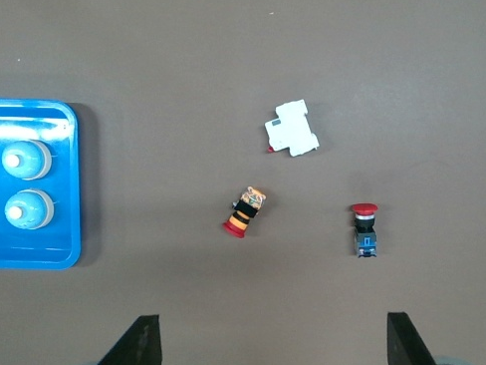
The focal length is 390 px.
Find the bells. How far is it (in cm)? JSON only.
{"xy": [25, 161], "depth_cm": 57.8}
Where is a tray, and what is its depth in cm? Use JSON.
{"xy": [38, 256], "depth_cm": 61.5}
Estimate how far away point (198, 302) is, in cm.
63.3
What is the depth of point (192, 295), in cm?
63.2
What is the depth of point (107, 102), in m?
0.605
